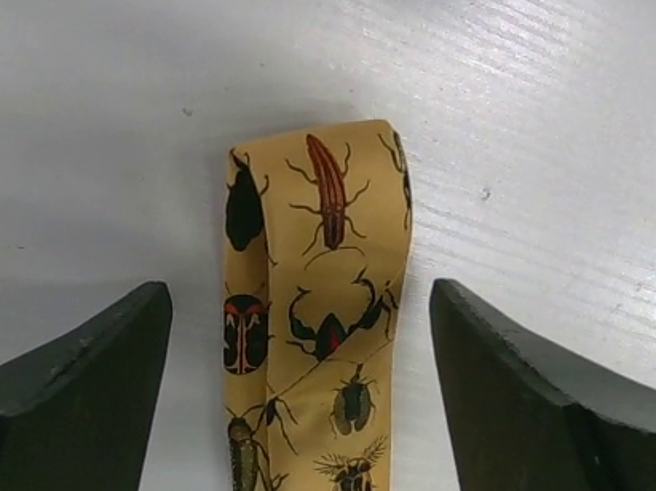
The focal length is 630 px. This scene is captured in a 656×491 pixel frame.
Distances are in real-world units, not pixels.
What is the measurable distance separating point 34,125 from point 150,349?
5.8cm

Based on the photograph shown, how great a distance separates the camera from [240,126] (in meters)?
0.146

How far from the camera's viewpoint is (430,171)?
15.7 cm

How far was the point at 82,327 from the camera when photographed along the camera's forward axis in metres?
0.112

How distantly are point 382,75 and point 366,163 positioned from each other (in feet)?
0.105

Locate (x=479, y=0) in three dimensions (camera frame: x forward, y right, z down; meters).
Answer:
(0.149, 0.037, -0.060)

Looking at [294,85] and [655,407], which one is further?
[294,85]

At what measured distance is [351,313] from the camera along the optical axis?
0.141 meters

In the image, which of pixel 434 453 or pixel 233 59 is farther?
pixel 434 453

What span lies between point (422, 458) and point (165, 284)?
0.286ft

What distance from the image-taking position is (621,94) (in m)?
0.162

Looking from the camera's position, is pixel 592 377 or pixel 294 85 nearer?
pixel 592 377

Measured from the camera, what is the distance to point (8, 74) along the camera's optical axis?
0.441 feet

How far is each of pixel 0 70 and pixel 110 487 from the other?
3.63 inches

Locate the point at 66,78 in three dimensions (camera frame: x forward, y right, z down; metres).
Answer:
(0.137, -0.059, -0.038)

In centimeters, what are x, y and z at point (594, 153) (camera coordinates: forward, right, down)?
(16.5, 7.0, -2.5)

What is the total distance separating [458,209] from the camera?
0.529ft

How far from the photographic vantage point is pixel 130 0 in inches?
5.33

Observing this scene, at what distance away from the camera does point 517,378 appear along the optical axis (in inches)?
3.75

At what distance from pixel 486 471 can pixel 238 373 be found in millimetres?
66

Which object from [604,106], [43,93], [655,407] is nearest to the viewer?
[655,407]

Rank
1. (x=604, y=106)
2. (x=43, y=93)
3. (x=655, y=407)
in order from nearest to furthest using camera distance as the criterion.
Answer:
(x=655, y=407)
(x=43, y=93)
(x=604, y=106)

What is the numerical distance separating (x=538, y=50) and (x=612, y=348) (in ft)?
0.284
